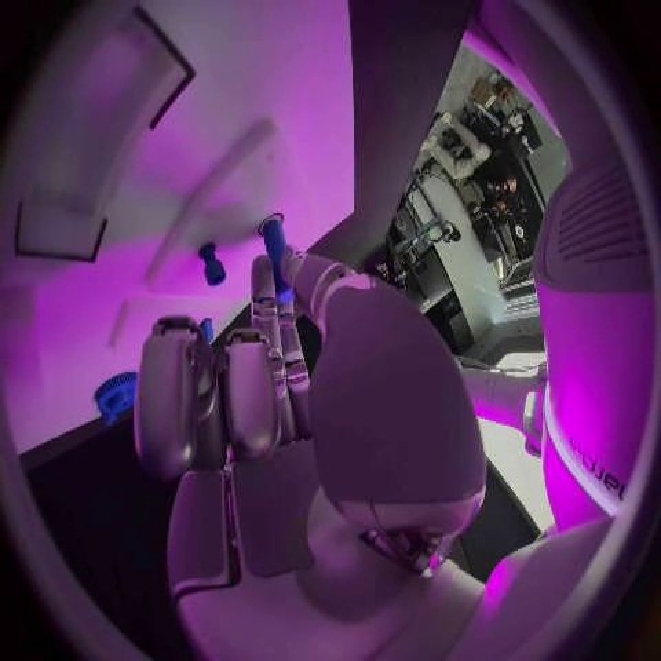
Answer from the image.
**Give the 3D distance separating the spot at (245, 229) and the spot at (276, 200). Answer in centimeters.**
I get 2.7 centimeters.

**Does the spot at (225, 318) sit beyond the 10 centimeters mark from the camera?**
yep

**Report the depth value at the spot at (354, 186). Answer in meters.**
Around 0.171 meters.

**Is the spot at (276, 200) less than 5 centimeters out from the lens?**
nope

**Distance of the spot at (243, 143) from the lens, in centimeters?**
Close to 6.8 centimeters.

